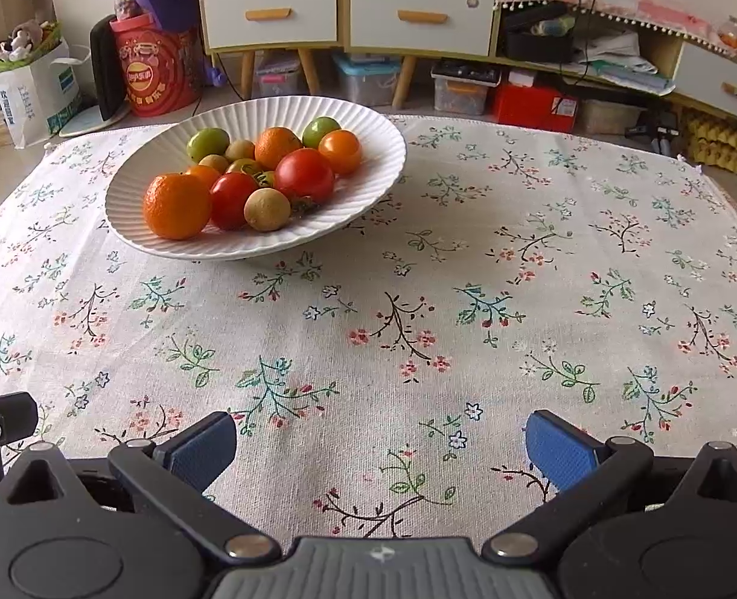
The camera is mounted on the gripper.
Can you tell how far the big orange at pixel column 177, row 206 is from the camera? Answer in cm. Number only. Answer: 22.2
Can you tell how far point column 727, row 165 is from the camera? Answer in cm. Number only. Answer: 104.9
Can you tell how far point column 413, row 167 is from the camera? Answer in cm. Number only. Answer: 34.4
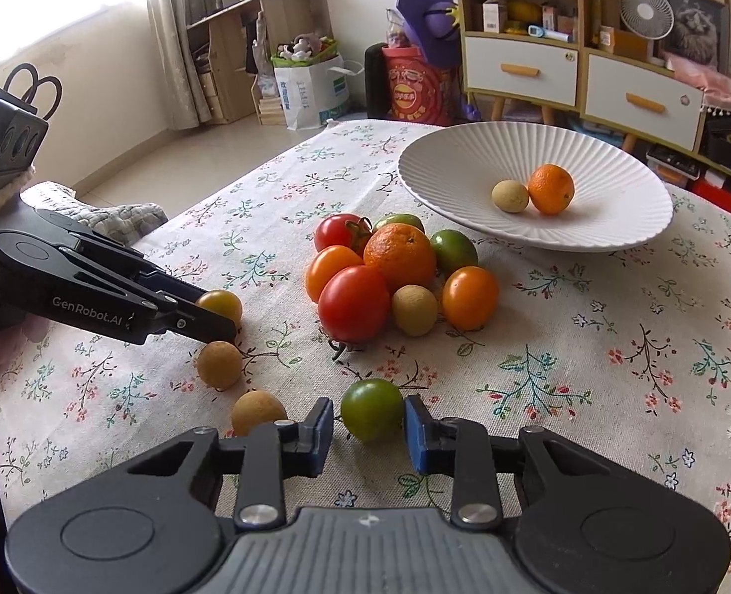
Can you tell how far the green round tomato at pixel column 371, row 416 is from the camera? Answer in cm. Number only. Answer: 12.9
Can you tell how far the floral-clothed counter at pixel column 594, row 330 is from the camera? Answer in cm. Number only. Answer: 17.2
Can you tell how far point column 272, row 383 is from the camera? Answer in cm. Number only. Answer: 18.2
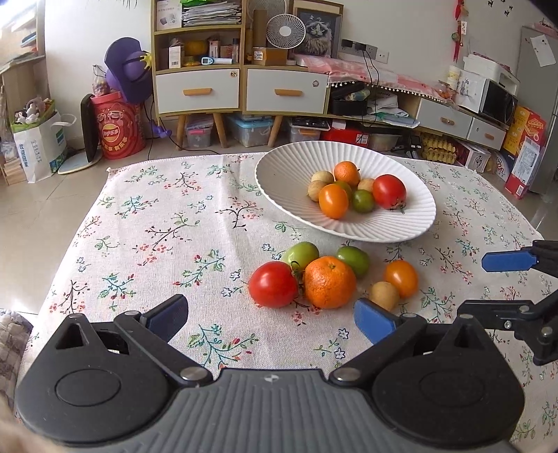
Can you tell how far the mandarin at pixel column 329, row 282 is from the camera? Answer in cm. Number only. Answer: 17.9
Can you tell how far the orange tomato at pixel column 334, row 200 is from the camera? Answer in cm. Number only. Answer: 24.7
Can you tell how far the longan at pixel column 383, row 296 is from the camera? Answer in cm. Number only. Answer: 18.3
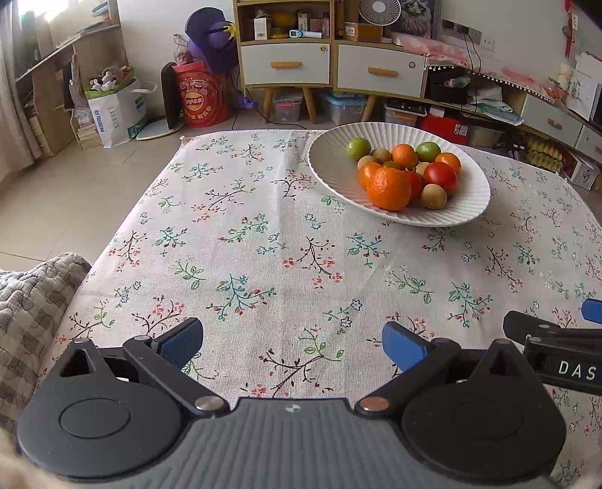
Can you tell how far the red tub at pixel column 201, row 94 is from the camera? Answer in cm. Number only. Answer: 106.3
Can you tell how far the big orange at pixel column 389, row 188 is from the camera? Answer in cm. Number only. Answer: 21.7
Can you tell how far point column 510, row 305 is from the camera? Answer in cm. Number only. Answer: 19.8
